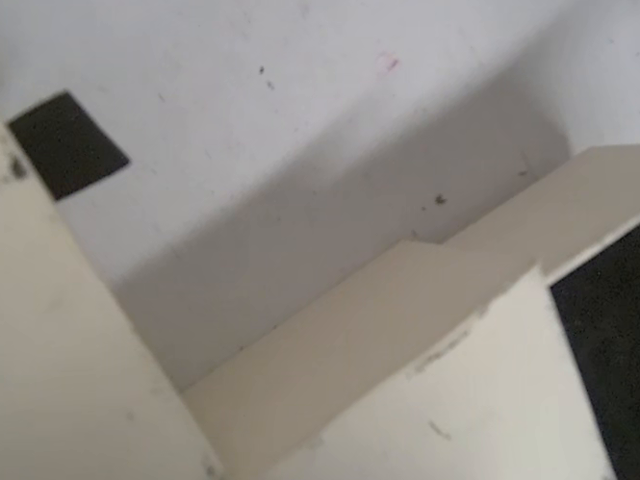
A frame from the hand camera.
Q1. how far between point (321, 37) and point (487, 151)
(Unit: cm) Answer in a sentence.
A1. It comes to 4.2 cm.

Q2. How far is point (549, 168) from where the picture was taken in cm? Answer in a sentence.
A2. I'd say 14.5 cm.

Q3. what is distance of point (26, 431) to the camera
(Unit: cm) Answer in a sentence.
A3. It's 6.7 cm away.

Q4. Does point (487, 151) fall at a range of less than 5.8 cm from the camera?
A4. no

